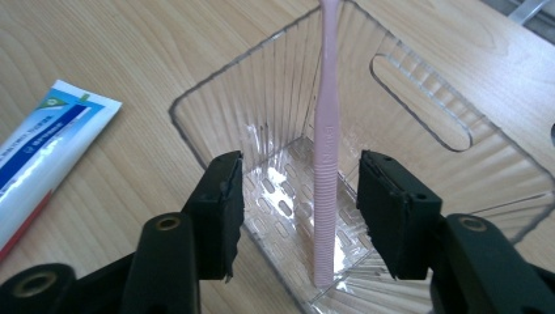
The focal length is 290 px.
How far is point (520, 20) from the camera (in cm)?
107.0
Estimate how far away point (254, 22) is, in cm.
27.0
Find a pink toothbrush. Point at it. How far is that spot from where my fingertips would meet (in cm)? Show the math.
Where the fingertips would meet: at (299, 173), depth ≈ 11.2 cm
Pink toothbrush: at (327, 149), depth ≈ 13.7 cm
Forward = object depth - fingertip depth = 13.7 - 11.2 = 2.5 cm
Right of the fingertips ≈ 1.6 cm
Down from the fingertips ≈ -1.0 cm
Distance = √(forward² + right² + down²) = √(2.5² + 1.6² + (-1.0)²) = 3.1 cm
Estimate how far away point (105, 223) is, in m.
0.194
